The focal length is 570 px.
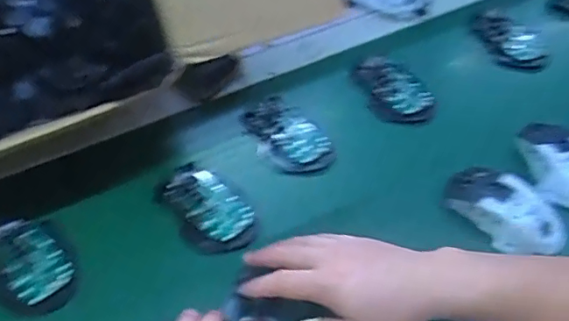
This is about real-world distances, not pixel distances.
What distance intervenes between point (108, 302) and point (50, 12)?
270 millimetres

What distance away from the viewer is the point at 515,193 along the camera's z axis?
1.800 ft

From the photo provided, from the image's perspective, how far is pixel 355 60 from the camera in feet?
2.340

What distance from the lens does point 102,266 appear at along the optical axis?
1.760ft

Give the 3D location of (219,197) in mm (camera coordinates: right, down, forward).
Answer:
(-66, 38, 576)

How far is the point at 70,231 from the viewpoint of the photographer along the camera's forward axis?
0.558 m

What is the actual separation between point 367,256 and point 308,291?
0.055m

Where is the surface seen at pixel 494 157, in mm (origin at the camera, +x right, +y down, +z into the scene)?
(226, -3, 612)

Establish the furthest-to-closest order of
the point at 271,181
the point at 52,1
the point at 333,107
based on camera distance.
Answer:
the point at 333,107 > the point at 271,181 > the point at 52,1

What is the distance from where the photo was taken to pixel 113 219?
1.818 ft

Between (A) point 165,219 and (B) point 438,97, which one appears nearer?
(A) point 165,219

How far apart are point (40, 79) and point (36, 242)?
0.159 meters

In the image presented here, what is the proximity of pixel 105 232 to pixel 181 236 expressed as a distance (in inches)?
2.86

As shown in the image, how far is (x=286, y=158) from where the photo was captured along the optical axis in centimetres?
61.0

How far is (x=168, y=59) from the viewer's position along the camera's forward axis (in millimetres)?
517

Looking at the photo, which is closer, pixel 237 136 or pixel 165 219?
pixel 165 219

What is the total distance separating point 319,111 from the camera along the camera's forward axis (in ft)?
2.139

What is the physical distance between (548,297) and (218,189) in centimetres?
31.5

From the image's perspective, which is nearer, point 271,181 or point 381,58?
point 271,181

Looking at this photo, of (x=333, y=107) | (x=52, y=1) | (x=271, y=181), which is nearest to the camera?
(x=52, y=1)

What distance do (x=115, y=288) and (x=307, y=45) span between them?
0.365 meters

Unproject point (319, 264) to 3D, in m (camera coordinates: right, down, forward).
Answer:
(0.029, 0.084, 0.463)

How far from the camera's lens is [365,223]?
0.590 meters
